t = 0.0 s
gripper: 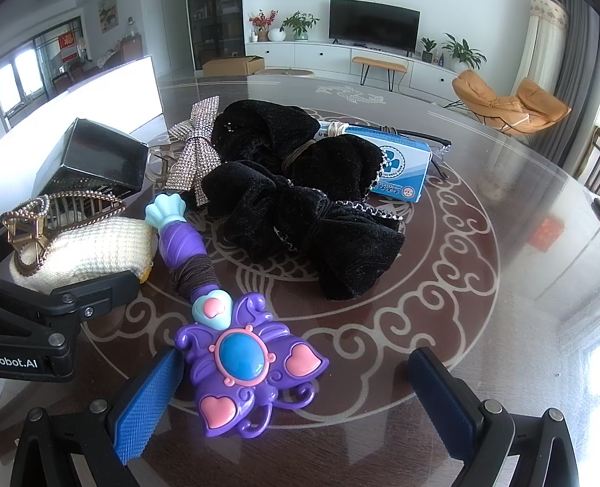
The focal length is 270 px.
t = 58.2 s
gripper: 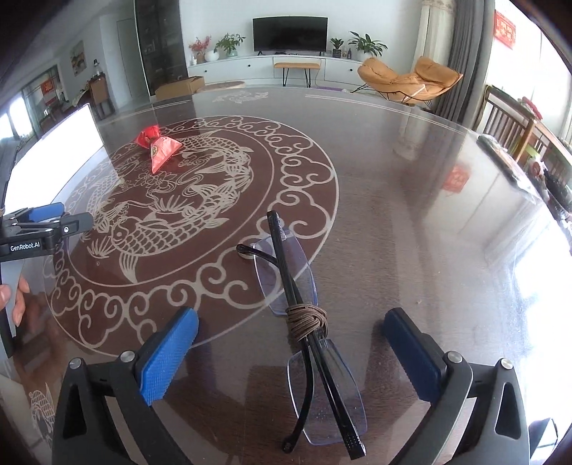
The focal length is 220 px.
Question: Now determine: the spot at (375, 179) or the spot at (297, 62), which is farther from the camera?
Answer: spot at (297, 62)

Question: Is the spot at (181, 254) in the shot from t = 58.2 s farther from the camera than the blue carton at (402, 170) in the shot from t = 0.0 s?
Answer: no

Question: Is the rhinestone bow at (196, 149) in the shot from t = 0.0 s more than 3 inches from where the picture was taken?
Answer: yes

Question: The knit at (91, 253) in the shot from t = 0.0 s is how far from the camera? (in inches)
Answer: 4.1

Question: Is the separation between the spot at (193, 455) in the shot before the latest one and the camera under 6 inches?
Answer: yes

